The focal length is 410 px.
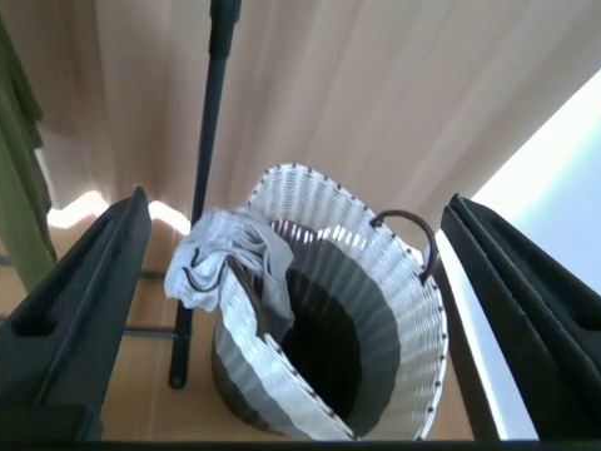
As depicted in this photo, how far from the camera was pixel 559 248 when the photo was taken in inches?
36.42

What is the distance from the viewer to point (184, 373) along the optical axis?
0.925 metres

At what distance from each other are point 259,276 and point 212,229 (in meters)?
0.114

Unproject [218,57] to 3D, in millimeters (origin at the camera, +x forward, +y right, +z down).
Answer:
(485, -99, -204)

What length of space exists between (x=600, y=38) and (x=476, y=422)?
0.922 m

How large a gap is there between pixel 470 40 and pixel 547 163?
345 millimetres

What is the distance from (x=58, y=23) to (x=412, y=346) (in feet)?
2.678

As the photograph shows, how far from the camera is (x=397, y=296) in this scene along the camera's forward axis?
2.622 feet

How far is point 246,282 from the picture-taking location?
601mm

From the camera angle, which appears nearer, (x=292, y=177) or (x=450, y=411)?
(x=292, y=177)

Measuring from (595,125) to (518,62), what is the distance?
194mm

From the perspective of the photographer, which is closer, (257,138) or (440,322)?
(440,322)

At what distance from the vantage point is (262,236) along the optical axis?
61.6 centimetres

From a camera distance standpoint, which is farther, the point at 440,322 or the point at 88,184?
the point at 88,184

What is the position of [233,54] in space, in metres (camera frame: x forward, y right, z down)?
(0.759, -0.126, -0.323)

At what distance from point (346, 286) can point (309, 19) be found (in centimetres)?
55.7

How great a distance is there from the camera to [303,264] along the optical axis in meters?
0.982

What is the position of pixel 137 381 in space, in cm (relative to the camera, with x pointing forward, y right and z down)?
(88.7, -36.7, 35.2)

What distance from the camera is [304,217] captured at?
88.7 centimetres

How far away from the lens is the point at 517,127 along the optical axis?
95.8 centimetres

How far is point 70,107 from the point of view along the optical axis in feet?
2.539
